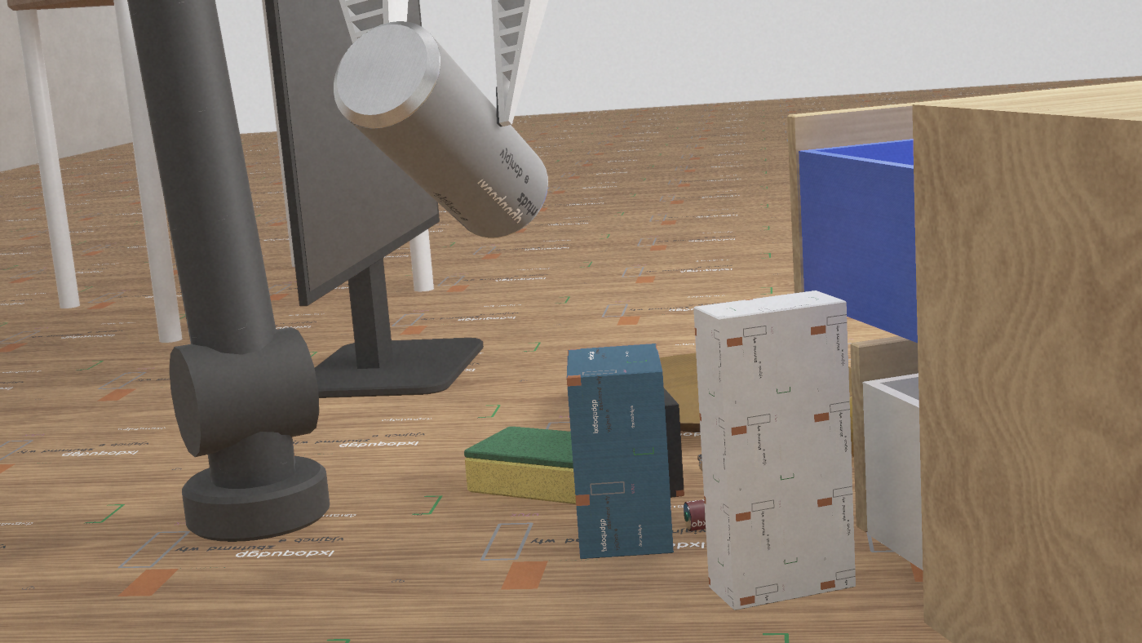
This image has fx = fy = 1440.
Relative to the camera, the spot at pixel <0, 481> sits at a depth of 1.277 m.
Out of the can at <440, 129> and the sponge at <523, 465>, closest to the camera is the can.
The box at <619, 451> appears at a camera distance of 0.978 m.
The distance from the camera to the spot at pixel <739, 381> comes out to 0.864 m.
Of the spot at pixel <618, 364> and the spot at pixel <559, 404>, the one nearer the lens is the spot at pixel <618, 364>.
